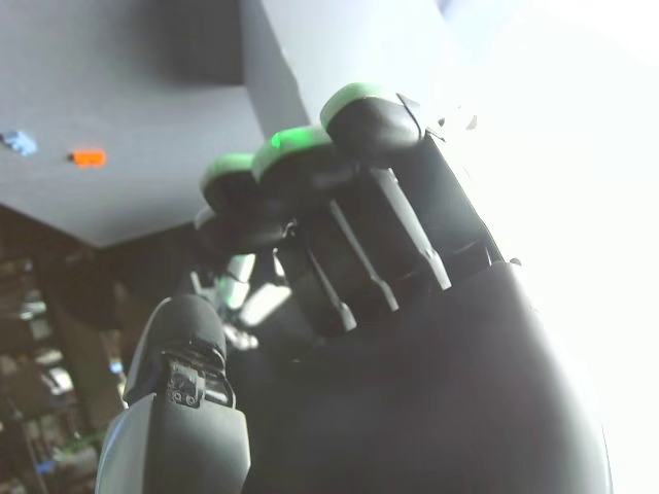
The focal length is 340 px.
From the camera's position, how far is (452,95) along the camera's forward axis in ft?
0.893

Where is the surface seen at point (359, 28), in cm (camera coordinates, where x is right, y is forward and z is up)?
(0.6, 26.2, 18.2)

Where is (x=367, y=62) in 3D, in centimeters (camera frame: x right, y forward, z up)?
(1.1, 25.8, 15.3)

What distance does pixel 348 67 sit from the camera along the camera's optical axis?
253 millimetres

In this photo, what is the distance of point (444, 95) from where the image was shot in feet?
0.886

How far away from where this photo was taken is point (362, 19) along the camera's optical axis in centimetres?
26.5

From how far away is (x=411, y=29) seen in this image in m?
0.274

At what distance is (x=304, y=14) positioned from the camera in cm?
25.2

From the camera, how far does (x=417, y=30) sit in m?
0.275

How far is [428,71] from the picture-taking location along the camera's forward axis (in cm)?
27.1

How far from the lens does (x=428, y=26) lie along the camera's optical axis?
0.915 ft
